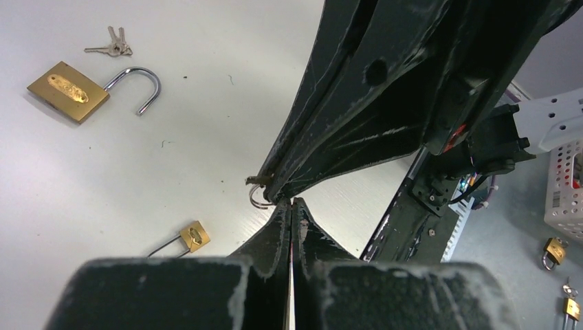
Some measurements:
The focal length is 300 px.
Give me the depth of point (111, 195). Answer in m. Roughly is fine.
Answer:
0.35 m
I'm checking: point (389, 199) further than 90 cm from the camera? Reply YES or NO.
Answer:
NO
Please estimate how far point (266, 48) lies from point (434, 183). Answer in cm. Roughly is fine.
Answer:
35 cm
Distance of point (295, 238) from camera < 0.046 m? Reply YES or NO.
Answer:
NO
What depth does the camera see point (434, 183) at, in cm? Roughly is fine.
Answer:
48 cm
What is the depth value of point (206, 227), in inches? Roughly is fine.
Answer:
15 in
